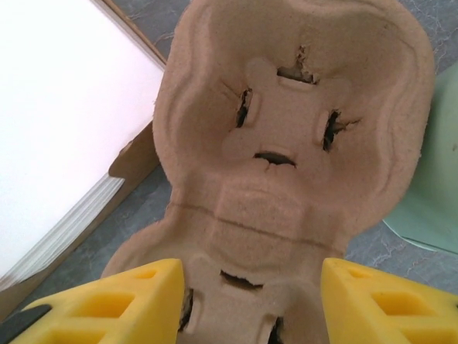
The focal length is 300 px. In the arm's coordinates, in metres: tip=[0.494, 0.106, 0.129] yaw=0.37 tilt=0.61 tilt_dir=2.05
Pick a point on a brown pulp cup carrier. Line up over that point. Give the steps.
Brown pulp cup carrier: pixel (294, 114)
Where the gripper would land: (255, 260)
Gap right in the picture ≈ 0.017 m
Gap up in the picture ≈ 0.067 m
Picture right, in the arm's axes = (cos(yaw), sin(yaw)) = (cos(0.37), sin(0.37)) = (0.932, 0.362)
Picture up, in the arm's axes = (-sin(yaw), cos(yaw)) = (-0.362, 0.932)
Move = gap right × picture right + gap up × picture up = 0.017 × (0.932, 0.362) + 0.067 × (-0.362, 0.932) = (-0.008, 0.069) m
Target = tip + move = (0.494, 0.106) + (-0.008, 0.069) = (0.486, 0.175) m
Length of the move = √((-0.008)² + 0.069²) = 0.069 m
Lined up before moving (within 0.02 m)? 0.069 ≥ 0.02, so no
